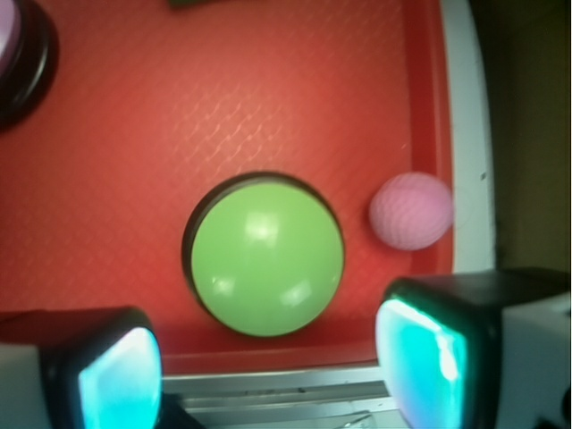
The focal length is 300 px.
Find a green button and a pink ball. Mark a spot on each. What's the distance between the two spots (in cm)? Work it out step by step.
Green button: pixel (265, 255), depth ≈ 13.6 cm
Pink ball: pixel (411, 210), depth ≈ 14.3 cm
Offset across the image ≈ 7.4 cm
Depth offset = 14.3 − 13.6 = 0.7 cm
Straight-line distance = √(offset across the image² + depth offset²) = √(7.4² + 0.7²) = 7.4 cm
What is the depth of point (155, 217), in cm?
16.8
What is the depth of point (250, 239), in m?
0.14
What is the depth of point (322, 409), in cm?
16.7
